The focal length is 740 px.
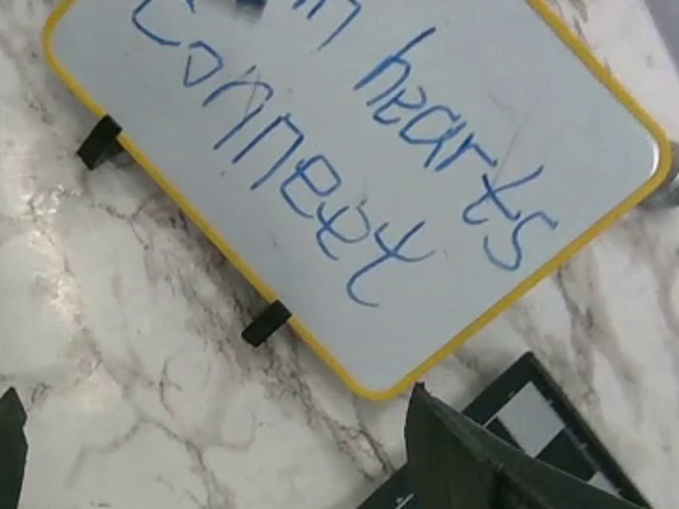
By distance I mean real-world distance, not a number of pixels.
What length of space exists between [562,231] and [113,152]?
0.26m

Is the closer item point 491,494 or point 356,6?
point 491,494

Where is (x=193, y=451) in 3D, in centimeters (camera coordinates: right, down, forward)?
(-8.3, 11.2, 40.5)

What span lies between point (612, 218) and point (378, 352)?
0.14m

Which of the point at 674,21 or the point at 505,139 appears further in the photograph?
the point at 674,21

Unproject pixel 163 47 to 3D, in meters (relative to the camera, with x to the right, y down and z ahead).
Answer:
(-0.100, -0.116, 0.415)

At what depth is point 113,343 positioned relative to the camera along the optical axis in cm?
41.0

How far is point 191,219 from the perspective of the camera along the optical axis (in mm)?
456

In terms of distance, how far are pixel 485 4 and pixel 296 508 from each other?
29.0 cm

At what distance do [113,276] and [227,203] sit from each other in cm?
8.1

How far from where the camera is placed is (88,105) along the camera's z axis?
16.75 inches

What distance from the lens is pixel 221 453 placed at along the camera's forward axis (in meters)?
0.41

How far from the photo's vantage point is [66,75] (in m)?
0.42

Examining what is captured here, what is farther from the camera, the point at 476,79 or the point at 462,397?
the point at 462,397

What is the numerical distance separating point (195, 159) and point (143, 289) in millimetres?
82

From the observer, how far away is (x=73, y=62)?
42.2 cm

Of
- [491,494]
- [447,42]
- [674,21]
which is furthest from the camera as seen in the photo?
[674,21]

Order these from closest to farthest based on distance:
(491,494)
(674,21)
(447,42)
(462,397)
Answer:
(491,494) → (447,42) → (462,397) → (674,21)

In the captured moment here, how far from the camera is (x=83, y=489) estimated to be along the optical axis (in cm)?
37.5

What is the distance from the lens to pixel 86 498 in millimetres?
374

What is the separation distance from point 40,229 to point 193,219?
0.09 meters

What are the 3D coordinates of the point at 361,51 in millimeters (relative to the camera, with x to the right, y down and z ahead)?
(11, -106, 403)

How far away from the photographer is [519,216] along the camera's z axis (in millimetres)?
406
